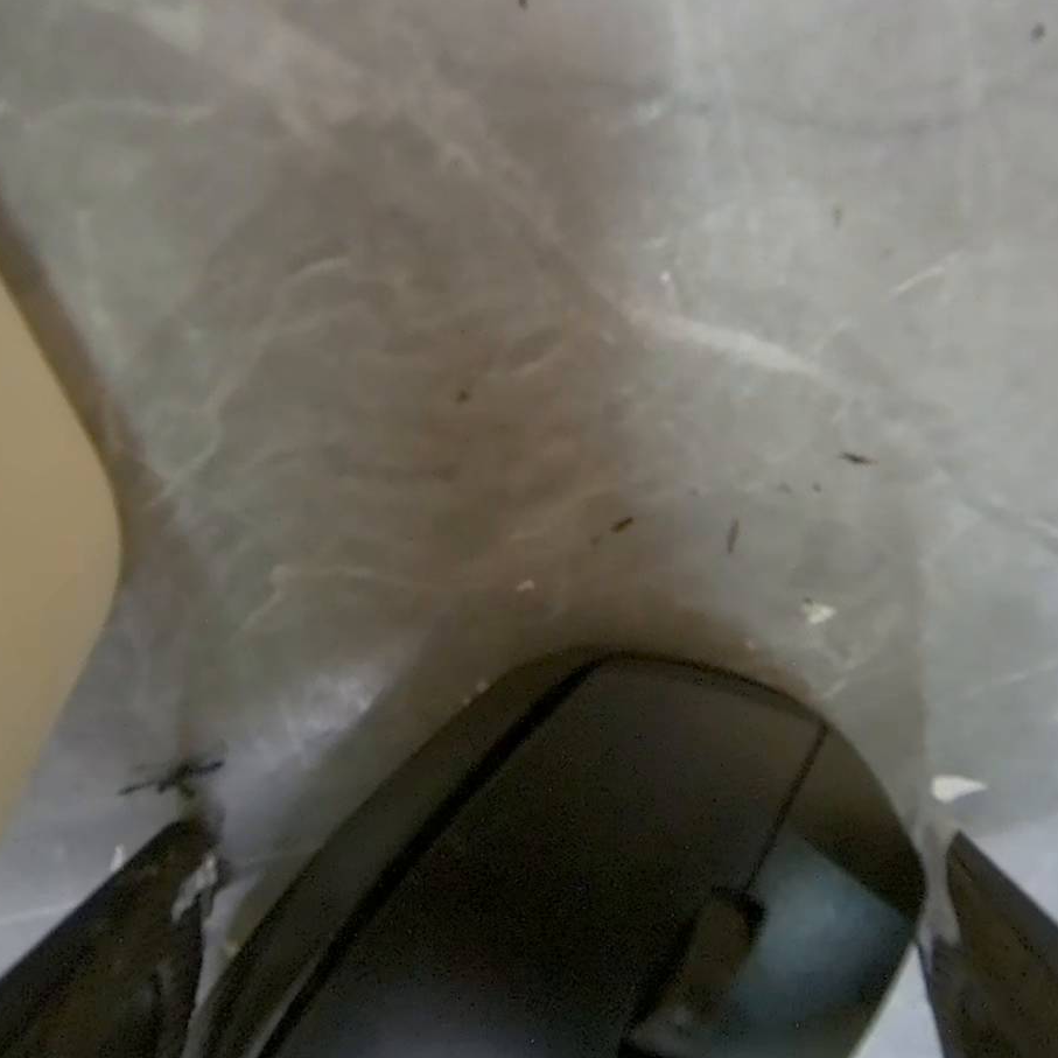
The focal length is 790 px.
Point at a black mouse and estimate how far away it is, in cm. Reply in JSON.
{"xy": [607, 917], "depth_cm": 7.4}
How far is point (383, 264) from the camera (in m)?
0.076
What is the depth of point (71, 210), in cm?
7.3
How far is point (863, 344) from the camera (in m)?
0.080
